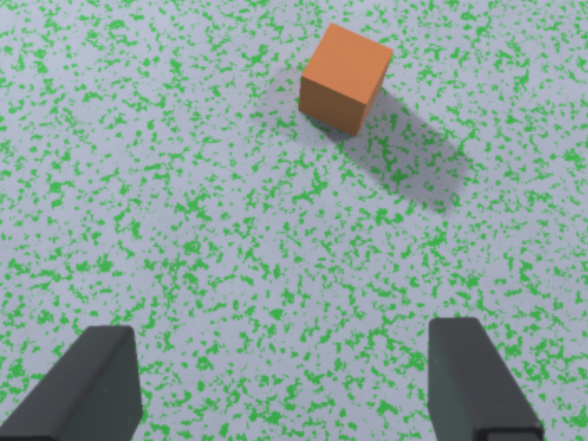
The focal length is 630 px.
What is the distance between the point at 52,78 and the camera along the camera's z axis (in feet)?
1.226

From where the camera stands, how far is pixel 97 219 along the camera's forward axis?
346 mm

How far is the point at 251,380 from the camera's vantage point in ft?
1.055

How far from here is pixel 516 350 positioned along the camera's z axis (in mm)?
332

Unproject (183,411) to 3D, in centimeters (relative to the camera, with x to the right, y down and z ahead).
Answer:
(-5.5, 9.5, 31.5)

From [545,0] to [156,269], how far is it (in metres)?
0.301

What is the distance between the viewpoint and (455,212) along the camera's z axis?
356 millimetres

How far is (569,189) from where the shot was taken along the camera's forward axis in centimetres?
36.4

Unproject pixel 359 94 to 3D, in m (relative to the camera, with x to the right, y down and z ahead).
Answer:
(0.035, -0.067, 0.334)

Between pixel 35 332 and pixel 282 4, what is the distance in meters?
0.242

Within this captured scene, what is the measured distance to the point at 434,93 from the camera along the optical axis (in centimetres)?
38.1

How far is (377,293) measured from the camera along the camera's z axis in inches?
13.34

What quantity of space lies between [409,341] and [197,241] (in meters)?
0.126

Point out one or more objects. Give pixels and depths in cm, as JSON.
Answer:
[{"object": "block", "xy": [343, 79], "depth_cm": 33.7}]
